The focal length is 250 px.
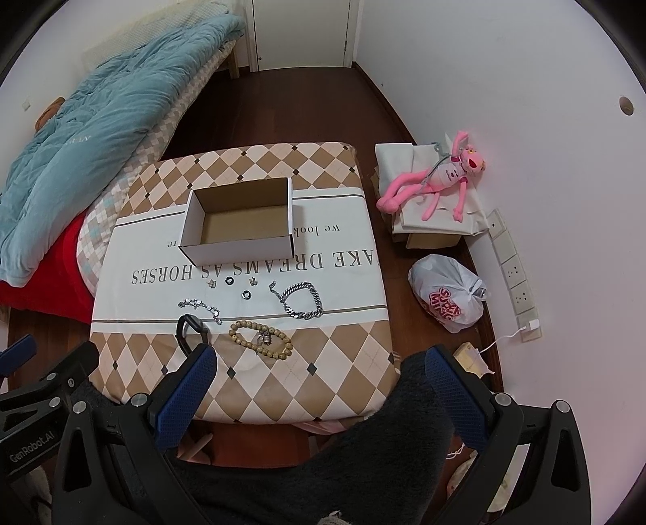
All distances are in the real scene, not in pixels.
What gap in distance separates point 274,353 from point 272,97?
1.760m

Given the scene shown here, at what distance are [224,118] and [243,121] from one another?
0.166 meters

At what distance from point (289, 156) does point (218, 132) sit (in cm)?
107.7

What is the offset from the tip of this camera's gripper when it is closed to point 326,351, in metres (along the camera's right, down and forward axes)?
(0.007, 0.076, 0.223)

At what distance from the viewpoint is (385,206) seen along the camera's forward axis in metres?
0.715

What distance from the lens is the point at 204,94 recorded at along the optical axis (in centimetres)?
146.3

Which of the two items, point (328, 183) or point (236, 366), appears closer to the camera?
point (236, 366)

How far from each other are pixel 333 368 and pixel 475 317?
0.632 metres

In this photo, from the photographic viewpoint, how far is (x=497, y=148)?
57.4cm

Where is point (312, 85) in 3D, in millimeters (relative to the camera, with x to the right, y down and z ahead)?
(-66, -1444, 1503)

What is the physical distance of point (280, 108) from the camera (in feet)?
4.406

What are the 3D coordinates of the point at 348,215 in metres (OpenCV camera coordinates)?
(0.051, -0.110, 0.452)

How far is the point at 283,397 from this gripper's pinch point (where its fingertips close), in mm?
244

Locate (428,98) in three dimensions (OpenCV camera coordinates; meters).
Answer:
(0.503, -0.819, 0.864)

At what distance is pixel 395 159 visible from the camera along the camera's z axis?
2.823 feet

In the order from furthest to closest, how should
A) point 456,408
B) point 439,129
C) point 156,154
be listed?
point 439,129
point 156,154
point 456,408

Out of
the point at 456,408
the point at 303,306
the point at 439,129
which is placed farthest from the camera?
the point at 439,129

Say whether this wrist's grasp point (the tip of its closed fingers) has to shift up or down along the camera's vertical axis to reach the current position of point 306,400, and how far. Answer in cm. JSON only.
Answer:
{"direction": "down", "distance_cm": 14.2}

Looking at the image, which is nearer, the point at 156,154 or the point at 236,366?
the point at 236,366

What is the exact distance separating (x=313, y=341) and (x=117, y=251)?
0.454 metres

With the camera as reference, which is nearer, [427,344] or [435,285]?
[435,285]

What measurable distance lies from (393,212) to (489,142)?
1.444ft

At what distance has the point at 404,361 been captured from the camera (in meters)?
0.374

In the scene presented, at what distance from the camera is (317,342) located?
0.358 meters

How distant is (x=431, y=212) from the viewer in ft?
2.532

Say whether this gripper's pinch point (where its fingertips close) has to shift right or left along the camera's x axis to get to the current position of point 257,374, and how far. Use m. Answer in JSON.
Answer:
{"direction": "left", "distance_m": 0.093}

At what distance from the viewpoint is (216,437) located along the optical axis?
2.070ft
